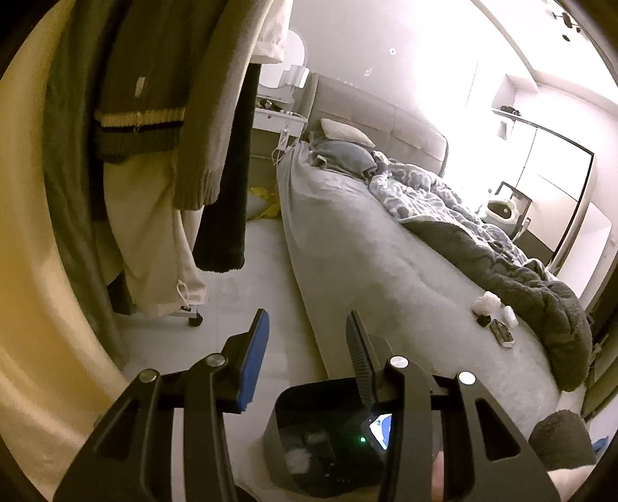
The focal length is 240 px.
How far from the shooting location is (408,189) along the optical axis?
1.25 metres

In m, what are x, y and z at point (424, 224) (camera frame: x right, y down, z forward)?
(0.379, -0.104, 0.702)

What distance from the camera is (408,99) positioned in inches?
66.72

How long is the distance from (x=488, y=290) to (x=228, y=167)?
0.75 m

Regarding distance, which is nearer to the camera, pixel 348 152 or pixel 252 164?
pixel 348 152

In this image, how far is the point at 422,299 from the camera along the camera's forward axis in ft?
1.46

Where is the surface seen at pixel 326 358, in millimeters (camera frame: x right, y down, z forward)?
(52, 287, 630)

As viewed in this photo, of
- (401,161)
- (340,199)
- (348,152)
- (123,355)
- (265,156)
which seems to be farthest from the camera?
(401,161)

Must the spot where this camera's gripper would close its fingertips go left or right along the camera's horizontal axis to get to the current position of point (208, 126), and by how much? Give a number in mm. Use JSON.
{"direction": "left", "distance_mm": 106}

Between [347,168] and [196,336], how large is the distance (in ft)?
3.55

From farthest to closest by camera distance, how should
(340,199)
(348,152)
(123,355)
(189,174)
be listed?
1. (348,152)
2. (340,199)
3. (123,355)
4. (189,174)

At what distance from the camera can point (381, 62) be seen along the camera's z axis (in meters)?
1.46

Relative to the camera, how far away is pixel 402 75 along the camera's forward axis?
1.55 meters

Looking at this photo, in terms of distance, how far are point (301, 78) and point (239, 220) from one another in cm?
139.9

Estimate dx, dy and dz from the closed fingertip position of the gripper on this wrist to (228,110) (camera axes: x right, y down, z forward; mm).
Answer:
(-90, -201, 91)

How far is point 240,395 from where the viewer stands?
6.3cm

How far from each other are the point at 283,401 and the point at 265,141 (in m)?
1.59

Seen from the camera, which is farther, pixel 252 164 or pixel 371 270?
pixel 252 164

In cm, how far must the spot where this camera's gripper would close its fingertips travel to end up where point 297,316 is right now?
78.2

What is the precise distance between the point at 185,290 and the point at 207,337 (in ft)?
1.14

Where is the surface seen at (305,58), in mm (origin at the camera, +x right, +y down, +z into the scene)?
(-19, -1519, 1347)

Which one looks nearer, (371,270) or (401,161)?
(371,270)

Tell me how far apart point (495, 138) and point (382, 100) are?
163.6cm

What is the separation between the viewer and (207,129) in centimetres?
21.3

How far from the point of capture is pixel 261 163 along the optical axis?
1.64 m

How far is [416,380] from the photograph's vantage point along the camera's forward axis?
67 millimetres

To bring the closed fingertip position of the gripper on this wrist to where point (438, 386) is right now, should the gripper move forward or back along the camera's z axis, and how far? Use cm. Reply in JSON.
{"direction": "back", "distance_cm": 6.3}
